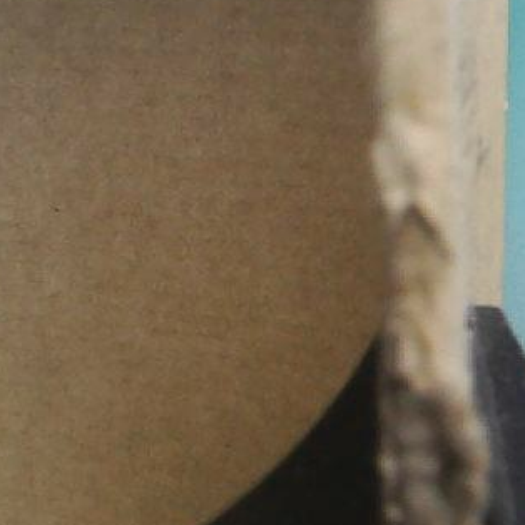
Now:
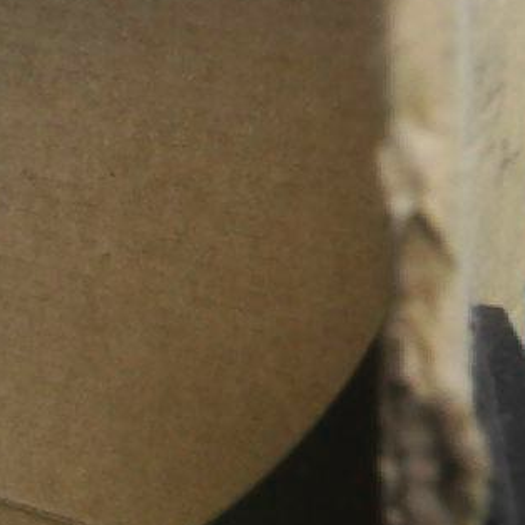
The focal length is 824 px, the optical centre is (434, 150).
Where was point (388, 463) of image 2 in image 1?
on the gripper
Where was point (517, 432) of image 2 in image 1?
on the gripper
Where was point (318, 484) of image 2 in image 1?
on the gripper
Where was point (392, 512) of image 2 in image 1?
on the gripper
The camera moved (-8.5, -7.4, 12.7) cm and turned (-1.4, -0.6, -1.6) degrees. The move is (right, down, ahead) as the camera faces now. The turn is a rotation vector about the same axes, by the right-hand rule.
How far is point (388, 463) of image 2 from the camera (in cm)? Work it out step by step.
In image 1: it moves with the camera, so can't triangulate
Estimated depth: about 8.0 cm
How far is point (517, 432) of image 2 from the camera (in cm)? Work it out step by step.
In image 1: it moves with the camera, so can't triangulate
Estimated depth: about 8.5 cm
